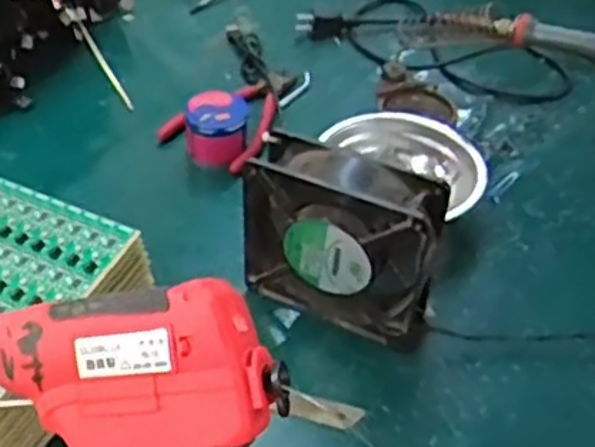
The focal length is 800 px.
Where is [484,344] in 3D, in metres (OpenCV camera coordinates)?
(0.122, 0.080, 0.548)

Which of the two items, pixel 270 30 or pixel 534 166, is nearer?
pixel 534 166

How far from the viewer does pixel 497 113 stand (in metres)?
0.72

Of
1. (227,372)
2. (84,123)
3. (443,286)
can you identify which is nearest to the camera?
(227,372)

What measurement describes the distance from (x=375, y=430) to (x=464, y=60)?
396 mm

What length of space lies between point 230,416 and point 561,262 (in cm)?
42.5

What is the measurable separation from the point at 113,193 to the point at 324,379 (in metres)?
0.24

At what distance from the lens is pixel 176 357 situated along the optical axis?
0.24 m

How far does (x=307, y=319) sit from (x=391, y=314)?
58mm

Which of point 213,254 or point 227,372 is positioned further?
point 213,254

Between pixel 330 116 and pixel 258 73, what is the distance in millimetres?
98

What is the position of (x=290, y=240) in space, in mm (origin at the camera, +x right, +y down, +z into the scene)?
(-5, 11, 517)

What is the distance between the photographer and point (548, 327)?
561 mm

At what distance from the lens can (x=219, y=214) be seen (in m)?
0.62

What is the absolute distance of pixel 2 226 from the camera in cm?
49.9

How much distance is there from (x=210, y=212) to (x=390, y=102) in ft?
0.76

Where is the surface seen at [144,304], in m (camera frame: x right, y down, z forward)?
(-0.047, 0.025, 0.245)

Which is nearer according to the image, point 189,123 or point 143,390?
point 143,390

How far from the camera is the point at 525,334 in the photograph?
1.825 feet

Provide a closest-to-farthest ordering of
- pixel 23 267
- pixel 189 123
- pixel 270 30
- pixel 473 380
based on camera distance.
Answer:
pixel 23 267 → pixel 473 380 → pixel 189 123 → pixel 270 30

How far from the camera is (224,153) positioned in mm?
661

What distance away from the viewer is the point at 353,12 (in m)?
0.82

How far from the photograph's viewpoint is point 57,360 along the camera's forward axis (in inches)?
9.82
